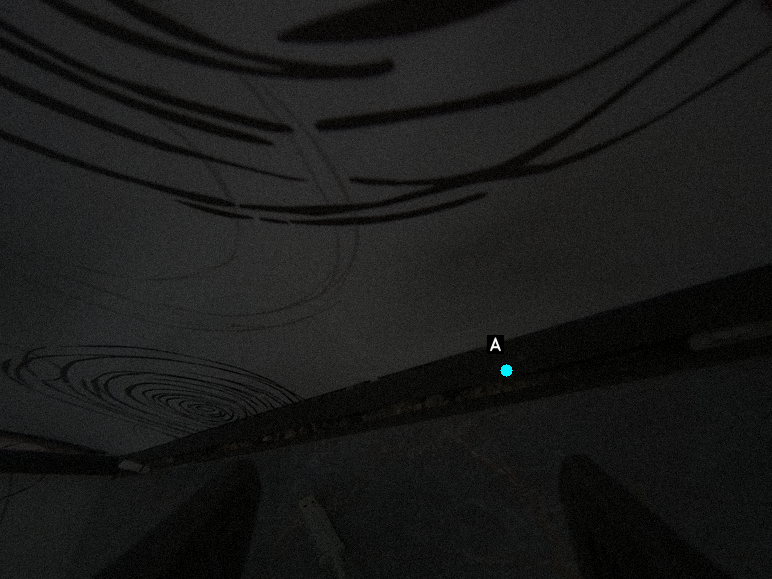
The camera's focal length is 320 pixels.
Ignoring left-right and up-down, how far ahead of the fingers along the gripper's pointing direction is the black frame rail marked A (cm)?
around 9.9 centimetres

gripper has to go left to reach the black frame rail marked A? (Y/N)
N

